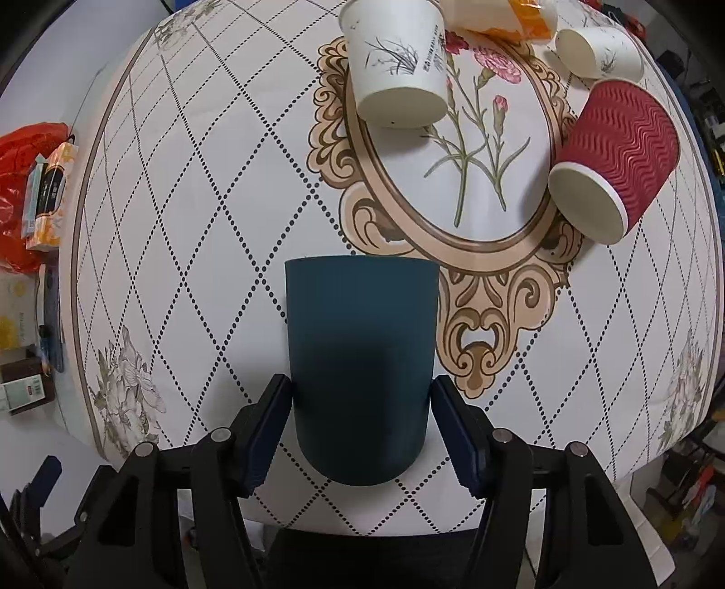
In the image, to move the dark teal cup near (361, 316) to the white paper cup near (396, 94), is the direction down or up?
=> up
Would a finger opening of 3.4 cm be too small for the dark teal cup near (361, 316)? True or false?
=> true
